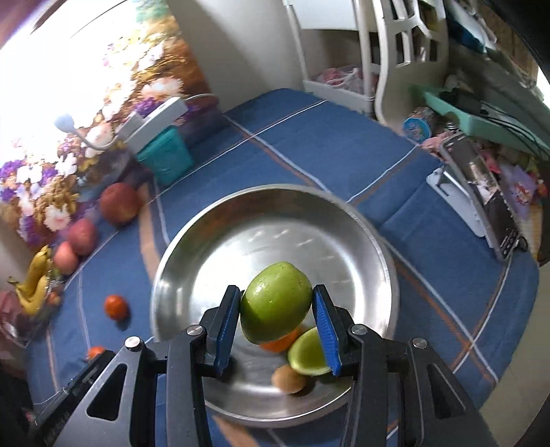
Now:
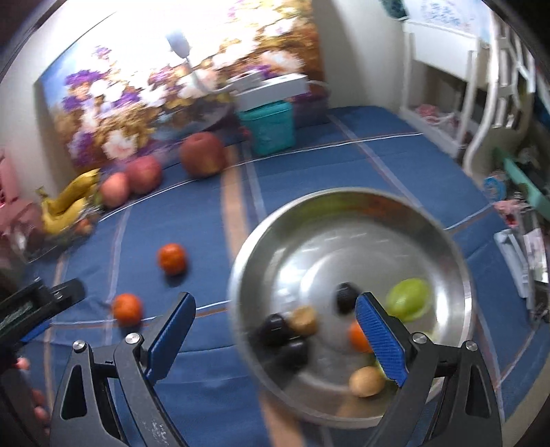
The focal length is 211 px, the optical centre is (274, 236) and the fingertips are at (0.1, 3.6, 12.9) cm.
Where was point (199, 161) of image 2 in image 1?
[116, 212]
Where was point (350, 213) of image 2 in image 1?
[241, 217]
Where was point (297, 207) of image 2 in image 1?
[189, 231]
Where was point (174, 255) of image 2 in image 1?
[114, 305]
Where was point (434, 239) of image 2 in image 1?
[333, 215]
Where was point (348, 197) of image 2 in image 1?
[235, 203]
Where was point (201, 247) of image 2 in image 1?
[133, 289]
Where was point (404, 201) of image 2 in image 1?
[297, 185]
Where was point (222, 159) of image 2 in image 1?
[137, 201]
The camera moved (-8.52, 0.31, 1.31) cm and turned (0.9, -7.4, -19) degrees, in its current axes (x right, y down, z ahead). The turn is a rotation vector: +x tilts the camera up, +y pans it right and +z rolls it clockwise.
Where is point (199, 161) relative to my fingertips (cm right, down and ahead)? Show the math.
Match in image 1: (116, 212)
Lens distortion: too large to triangulate
Estimated depth ≈ 30.0 cm
Right of the camera ≈ -11.6 cm
Down from the camera ≈ -11.6 cm
From the fingertips = (right, down, depth) - fingertips = (-11.6, -11.6, 30.0) - (0.1, 3.6, 12.9) = (-11.7, -15.2, 17.1) cm
Between the fingers? no
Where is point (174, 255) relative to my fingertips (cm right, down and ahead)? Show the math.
Match in image 1: (114, 305)
Lens distortion: too large to triangulate
Estimated depth ≈ 21.8 cm
Right of the camera ≈ -11.2 cm
Down from the camera ≈ 2.1 cm
From the fingertips = (right, down, depth) - fingertips = (-11.2, 2.1, 21.8) - (0.1, 3.6, 12.9) = (-11.3, -1.5, 8.9) cm
Between the fingers? no
